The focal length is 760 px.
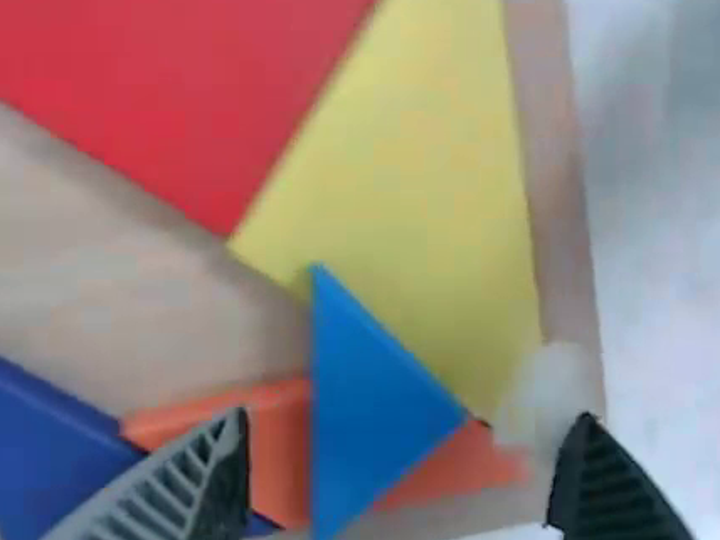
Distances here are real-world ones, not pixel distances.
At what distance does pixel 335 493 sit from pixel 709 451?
0.077 m

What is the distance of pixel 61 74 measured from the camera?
0.382ft

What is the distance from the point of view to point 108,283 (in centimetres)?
12.9

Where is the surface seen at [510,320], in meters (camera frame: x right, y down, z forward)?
(0.026, 0.009, 0.135)

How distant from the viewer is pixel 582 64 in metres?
0.134

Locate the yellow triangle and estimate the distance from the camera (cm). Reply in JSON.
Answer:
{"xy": [428, 182], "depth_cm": 12.8}

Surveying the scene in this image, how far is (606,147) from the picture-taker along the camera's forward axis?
138 mm

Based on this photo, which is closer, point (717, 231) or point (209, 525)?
point (209, 525)

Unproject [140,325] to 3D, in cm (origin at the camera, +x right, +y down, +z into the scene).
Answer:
(-3.9, 1.0, 13.2)

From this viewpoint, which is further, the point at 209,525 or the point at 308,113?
the point at 308,113

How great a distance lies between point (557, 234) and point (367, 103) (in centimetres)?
4.0

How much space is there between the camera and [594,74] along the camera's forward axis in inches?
5.31

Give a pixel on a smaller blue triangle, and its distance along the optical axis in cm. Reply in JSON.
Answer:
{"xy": [369, 401], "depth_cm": 12.5}

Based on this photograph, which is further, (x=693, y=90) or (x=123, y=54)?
(x=693, y=90)

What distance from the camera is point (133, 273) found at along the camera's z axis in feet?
0.425

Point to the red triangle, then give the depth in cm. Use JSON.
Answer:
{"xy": [158, 47], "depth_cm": 11.7}

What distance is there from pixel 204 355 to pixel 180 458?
0.031m

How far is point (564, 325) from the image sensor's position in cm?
13.7

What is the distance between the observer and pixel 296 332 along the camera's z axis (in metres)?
0.135
